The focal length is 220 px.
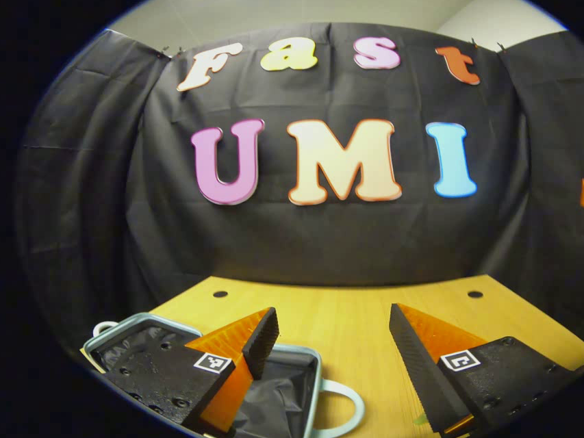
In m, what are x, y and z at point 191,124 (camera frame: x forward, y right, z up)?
(0.766, -0.438, 0.428)

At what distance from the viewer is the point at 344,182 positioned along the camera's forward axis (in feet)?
2.208

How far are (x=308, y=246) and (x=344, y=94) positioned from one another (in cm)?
62.8

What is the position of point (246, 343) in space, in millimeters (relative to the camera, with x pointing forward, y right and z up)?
(93, -27, -71)

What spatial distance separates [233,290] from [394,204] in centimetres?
61.4

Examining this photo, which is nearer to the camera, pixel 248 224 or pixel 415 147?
pixel 415 147

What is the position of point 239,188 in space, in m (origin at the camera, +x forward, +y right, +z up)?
(0.760, -0.191, 0.120)

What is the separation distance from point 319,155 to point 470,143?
0.573m

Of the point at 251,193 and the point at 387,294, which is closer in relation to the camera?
the point at 387,294

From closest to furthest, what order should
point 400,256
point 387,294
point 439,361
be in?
point 439,361 < point 387,294 < point 400,256

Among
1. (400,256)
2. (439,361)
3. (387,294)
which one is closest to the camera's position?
(439,361)

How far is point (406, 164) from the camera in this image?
62.7 centimetres

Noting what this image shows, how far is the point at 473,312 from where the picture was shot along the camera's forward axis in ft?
1.188

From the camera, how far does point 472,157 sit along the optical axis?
22.38 inches

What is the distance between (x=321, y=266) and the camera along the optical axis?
2.530 ft

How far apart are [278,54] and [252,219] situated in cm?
77.7

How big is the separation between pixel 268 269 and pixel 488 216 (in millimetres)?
880

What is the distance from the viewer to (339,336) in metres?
0.409

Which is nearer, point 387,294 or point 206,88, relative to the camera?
point 387,294

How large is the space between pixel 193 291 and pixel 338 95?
90.7 centimetres

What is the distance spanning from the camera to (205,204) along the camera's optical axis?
827mm

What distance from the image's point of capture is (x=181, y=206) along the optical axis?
0.857 m

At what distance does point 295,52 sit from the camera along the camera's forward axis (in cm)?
64.7
